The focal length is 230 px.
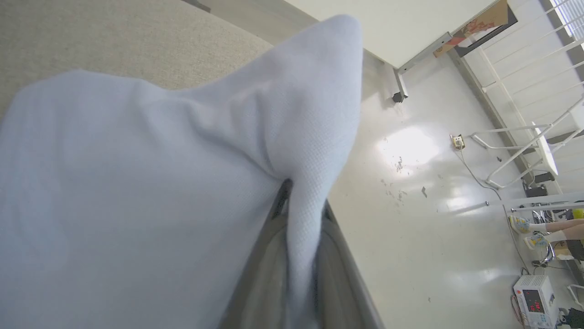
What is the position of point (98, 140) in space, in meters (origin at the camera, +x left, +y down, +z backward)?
(0.127, -0.015, -0.144)

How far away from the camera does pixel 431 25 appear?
103.5cm

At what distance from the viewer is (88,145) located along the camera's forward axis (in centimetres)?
14.2

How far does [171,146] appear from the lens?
0.475 feet

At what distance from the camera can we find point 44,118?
0.139 meters

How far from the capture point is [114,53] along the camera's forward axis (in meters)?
0.205

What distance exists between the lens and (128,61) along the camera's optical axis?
8.24 inches

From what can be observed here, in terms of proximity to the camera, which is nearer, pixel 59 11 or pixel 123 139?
pixel 123 139

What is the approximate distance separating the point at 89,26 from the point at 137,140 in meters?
0.151

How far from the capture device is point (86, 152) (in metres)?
0.140

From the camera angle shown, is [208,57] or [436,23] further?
[436,23]

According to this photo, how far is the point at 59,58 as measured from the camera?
176 mm

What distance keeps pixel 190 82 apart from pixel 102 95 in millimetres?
93

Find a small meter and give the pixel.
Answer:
(535, 299)

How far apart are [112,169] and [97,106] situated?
0.171ft

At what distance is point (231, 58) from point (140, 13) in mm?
105

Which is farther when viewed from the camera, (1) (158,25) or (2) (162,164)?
(1) (158,25)

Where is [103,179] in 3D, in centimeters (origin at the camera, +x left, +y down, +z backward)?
(11.8, 1.0, -13.8)
